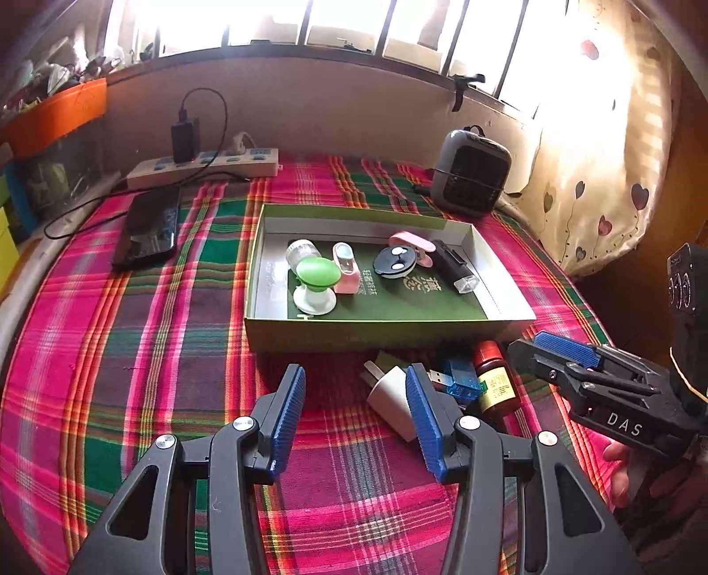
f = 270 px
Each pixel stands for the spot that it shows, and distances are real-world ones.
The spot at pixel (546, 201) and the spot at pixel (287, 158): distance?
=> 59.0 centimetres
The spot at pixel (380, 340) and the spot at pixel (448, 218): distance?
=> 27.0 centimetres
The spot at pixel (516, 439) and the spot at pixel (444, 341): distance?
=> 13.3 centimetres
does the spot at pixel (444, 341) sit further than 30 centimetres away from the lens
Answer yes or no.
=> No
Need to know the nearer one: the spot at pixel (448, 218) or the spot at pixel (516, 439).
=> The spot at pixel (516, 439)
